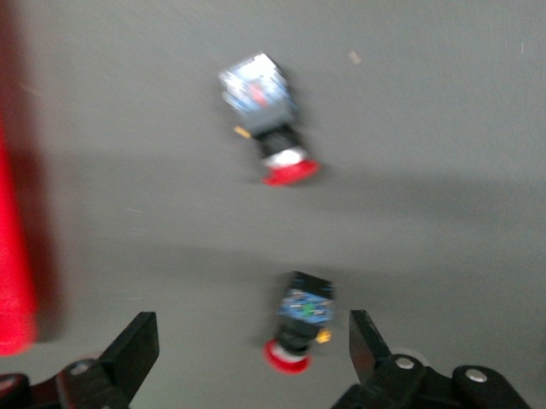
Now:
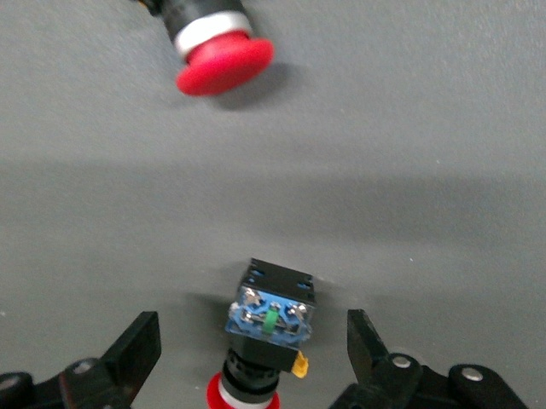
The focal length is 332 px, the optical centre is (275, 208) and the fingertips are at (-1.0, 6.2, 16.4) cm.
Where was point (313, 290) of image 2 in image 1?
[332, 292]
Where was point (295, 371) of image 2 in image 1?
[321, 337]
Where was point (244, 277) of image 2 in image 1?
[290, 283]
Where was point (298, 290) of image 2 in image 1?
[323, 292]
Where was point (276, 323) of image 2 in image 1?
[309, 310]
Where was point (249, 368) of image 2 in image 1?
[293, 335]
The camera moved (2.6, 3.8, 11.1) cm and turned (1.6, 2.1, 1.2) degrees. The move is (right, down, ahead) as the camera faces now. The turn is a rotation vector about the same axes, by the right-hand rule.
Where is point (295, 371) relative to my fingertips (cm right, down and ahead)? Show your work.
Match in image 1: (321, 337)
Lens distortion: small, but the shift is too small to rely on once the turn is undone
Depth by eye ≈ 15.4 cm
Right of the camera = (x − centre x) × depth / focal length = (295 − 275) × 15.4 / 332 = 0.9 cm
Down from the camera = (y − centre y) × depth / focal length = (371 − 208) × 15.4 / 332 = 7.6 cm
From the fingertips = (right, down, depth) − fingertips = (0.9, 7.6, 15.4) − (-1.0, 6.2, 16.4) = (1.9, 1.4, -1.0) cm
Would closing now pinch that exact spot? maybe
